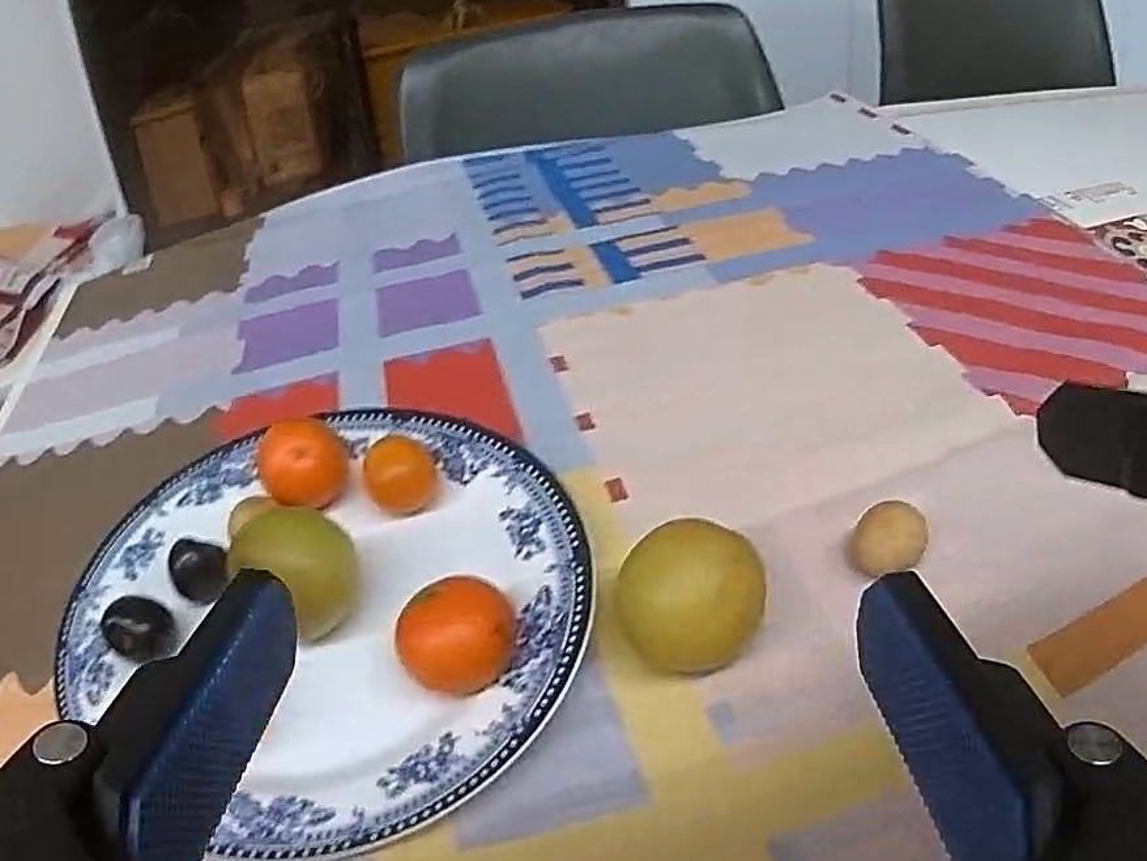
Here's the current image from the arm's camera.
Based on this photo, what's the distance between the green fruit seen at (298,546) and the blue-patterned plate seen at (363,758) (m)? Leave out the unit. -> 0.075
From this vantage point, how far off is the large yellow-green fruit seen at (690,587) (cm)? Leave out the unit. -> 23.4
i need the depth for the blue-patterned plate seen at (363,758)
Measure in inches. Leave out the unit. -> 9.1
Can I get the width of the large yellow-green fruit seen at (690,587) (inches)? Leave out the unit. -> 1.8
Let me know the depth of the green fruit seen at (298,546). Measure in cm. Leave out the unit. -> 25.9
